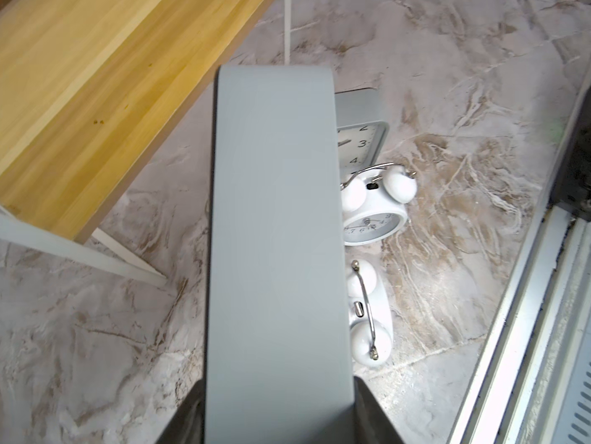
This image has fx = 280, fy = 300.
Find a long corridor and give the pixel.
no long corridor in view
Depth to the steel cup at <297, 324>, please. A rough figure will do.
no steel cup in this image
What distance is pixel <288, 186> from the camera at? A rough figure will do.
0.09 metres
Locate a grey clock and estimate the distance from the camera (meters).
<274, 232>, 0.08 metres
